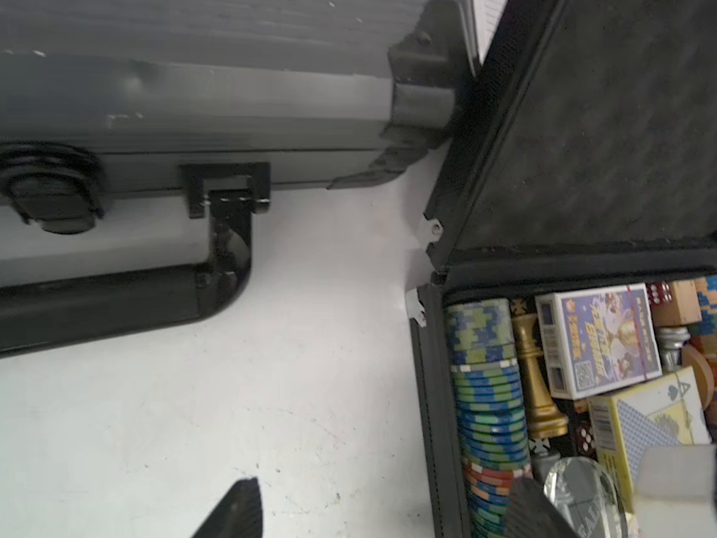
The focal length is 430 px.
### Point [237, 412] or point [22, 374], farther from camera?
point [237, 412]

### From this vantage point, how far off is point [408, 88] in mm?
about 164 millimeters

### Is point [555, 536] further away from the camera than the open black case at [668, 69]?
no

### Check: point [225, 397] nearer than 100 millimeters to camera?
no

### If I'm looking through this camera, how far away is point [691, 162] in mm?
about 257 millimeters

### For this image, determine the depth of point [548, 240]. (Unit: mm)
about 262 millimeters

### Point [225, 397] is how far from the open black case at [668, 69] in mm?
about 256 millimeters

